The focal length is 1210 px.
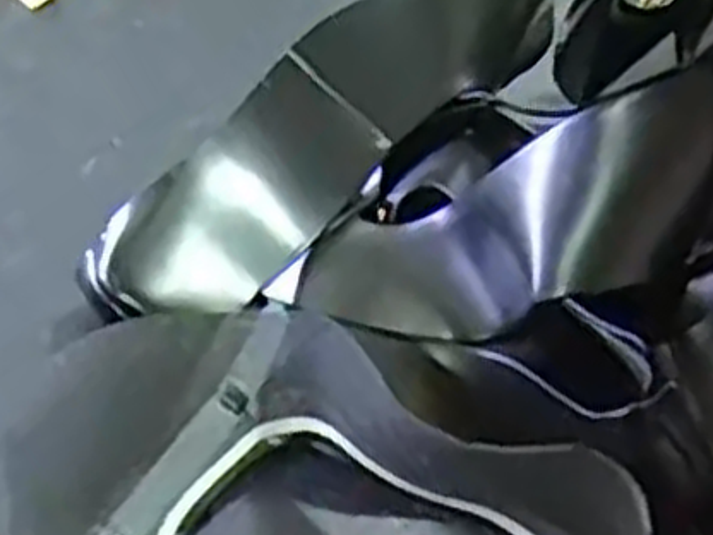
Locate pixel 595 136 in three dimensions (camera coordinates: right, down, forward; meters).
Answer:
(0.087, -0.048, 0.445)

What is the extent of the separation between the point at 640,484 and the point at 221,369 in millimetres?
175

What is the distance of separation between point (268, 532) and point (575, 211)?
170 millimetres

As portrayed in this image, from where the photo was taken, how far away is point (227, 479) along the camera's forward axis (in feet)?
1.565

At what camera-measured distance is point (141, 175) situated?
24.61 inches

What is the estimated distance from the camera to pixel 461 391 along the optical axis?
0.478 meters

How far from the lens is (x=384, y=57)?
1.860ft

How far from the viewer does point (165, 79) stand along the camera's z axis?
68.7cm

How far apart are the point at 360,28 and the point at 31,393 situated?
22.5 cm

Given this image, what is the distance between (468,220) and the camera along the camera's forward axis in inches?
19.11

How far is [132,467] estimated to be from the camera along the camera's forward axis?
0.472m

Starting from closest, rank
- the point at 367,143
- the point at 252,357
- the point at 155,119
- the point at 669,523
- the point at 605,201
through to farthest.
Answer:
1. the point at 669,523
2. the point at 605,201
3. the point at 252,357
4. the point at 367,143
5. the point at 155,119

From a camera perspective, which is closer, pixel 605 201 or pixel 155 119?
pixel 605 201

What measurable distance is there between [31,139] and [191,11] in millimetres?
148

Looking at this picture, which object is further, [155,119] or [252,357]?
[155,119]

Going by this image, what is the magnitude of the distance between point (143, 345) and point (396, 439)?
0.413 feet

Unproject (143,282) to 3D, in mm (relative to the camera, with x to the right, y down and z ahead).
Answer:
(-92, 6, 516)

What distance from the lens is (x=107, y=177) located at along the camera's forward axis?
0.627m

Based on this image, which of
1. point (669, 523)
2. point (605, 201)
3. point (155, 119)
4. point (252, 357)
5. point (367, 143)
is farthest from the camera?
point (155, 119)

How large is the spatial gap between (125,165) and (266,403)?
0.667 feet

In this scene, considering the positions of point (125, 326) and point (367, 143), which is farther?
point (367, 143)

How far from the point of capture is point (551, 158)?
45.7cm

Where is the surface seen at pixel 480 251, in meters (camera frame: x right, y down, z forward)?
(0.049, -0.006, 0.479)
